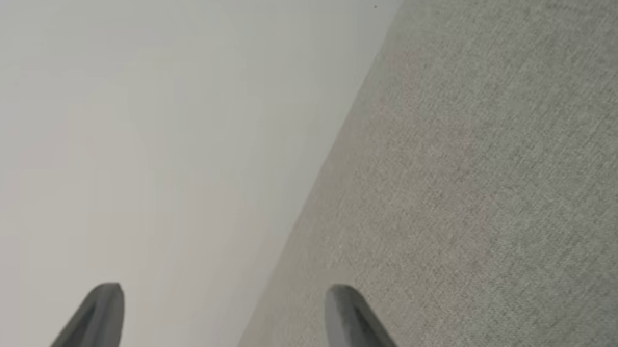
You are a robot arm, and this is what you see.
Operator: From this vantage point, how far off is the spot at column 5, row 204? Round it.
Robot: 0.61 meters
Operator: Need the farther of the spot at column 422, row 297 and the spot at column 552, row 111 from the camera.
Robot: The spot at column 422, row 297
Operator: Let me check the distance from the spot at column 610, row 75 to the spot at column 552, row 111. Round it.
Robot: 0.02 meters
Operator: How much farther than the spot at column 610, row 75 is the spot at column 171, row 315 from the camera? Round it.
Robot: 0.53 meters
Operator: Range to the spot at column 561, row 324? Round it.
Robot: 0.18 meters
Operator: The spot at column 413, row 198 is how far from the camera? Round it.
Robot: 0.27 meters
